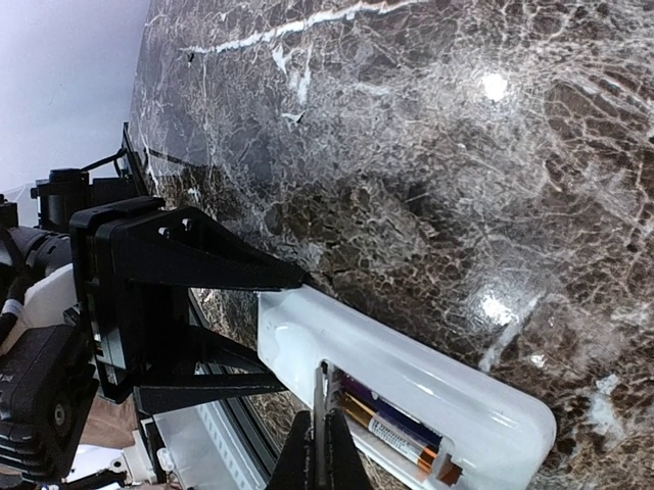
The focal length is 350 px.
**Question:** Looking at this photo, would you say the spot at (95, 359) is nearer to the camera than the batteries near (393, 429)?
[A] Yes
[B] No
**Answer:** B

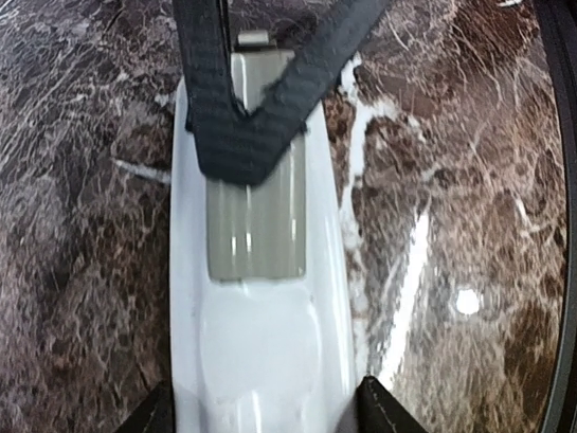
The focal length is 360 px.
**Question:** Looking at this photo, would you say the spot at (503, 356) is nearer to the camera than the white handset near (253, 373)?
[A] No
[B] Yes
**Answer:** A

